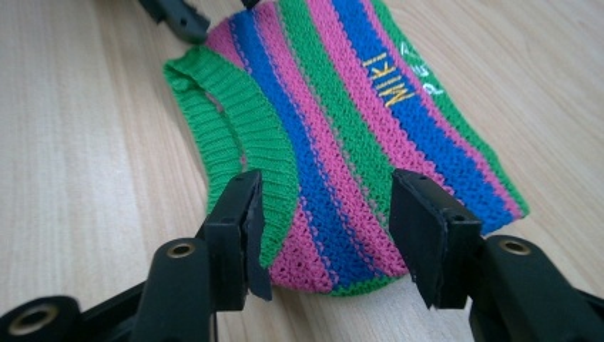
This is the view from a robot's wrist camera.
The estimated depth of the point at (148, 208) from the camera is 14.1cm.
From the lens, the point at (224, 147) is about 14.6cm away.
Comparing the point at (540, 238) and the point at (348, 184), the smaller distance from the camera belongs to the point at (348, 184).
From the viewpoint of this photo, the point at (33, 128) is 15.5cm away.
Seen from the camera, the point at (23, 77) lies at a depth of 16.9cm.
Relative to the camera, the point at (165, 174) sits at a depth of 14.9cm.
